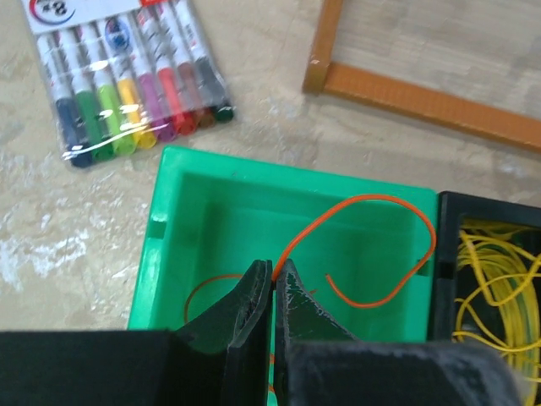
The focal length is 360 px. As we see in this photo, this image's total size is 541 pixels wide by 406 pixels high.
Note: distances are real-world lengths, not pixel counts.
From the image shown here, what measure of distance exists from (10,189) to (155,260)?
0.14 meters

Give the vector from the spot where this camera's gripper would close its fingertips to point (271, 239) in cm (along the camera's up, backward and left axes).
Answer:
(0.4, -7.8, 0.1)

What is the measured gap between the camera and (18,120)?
23.1cm

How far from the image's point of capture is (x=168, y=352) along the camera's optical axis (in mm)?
33

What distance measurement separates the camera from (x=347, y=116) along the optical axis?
0.798 ft

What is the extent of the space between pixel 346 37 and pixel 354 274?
16.2 centimetres

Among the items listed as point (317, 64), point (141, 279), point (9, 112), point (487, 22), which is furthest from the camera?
point (487, 22)

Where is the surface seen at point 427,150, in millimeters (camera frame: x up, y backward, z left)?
(36, -243, -108)

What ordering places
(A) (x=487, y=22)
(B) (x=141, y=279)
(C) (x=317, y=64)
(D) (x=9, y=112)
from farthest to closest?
(A) (x=487, y=22)
(D) (x=9, y=112)
(C) (x=317, y=64)
(B) (x=141, y=279)

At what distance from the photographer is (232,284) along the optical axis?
0.726ft

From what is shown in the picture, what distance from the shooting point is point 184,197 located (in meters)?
0.16

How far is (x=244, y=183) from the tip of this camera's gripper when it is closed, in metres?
0.04

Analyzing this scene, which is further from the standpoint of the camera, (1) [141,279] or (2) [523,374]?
(2) [523,374]

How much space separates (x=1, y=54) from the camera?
0.24 meters

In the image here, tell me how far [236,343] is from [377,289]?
0.13 meters

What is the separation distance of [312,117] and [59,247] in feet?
0.57

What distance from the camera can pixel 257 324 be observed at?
82 millimetres

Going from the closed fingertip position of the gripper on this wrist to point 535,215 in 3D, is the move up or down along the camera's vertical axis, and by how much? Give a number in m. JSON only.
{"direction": "up", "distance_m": 0.021}

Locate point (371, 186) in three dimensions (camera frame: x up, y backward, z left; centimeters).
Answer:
(0.7, -15.5, -4.4)

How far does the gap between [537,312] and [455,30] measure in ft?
0.67

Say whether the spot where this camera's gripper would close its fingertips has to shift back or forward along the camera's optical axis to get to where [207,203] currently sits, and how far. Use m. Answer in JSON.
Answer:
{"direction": "forward", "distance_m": 0.077}

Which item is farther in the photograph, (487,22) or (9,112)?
(487,22)

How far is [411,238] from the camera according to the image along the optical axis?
15.3 cm

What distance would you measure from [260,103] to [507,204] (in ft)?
0.51

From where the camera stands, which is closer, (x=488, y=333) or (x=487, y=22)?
(x=488, y=333)

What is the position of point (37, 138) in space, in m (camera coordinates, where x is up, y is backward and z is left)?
(0.039, -0.230, 0.142)

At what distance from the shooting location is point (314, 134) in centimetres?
24.0
